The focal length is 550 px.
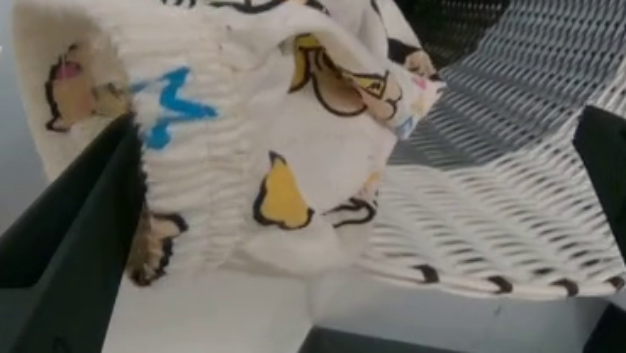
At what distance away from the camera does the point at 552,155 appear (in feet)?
1.221

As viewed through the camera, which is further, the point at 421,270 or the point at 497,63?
the point at 497,63

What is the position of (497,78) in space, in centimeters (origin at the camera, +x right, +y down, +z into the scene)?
(16.3, -8.6, 47.3)

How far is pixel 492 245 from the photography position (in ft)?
0.880

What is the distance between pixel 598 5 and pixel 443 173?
23.1 cm

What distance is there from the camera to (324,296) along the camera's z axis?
32.26 inches

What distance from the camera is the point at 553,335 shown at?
1165mm

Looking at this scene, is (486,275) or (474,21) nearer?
(486,275)

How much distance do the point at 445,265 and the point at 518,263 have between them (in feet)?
0.152

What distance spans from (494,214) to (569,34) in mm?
239

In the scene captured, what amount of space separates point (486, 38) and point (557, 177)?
0.221 m

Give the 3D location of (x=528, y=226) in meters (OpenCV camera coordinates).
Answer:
(0.118, 0.027, 0.300)

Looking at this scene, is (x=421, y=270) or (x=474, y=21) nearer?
(x=421, y=270)

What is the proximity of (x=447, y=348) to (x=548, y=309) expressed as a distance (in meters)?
0.249

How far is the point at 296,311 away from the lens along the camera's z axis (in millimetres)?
806

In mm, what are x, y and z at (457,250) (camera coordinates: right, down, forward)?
(67, 33, 254)

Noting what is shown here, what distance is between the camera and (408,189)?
0.320 metres

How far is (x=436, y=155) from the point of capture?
0.388 m

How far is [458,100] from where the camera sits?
468 mm

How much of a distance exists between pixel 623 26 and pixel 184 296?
0.570 metres

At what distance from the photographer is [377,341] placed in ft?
2.941
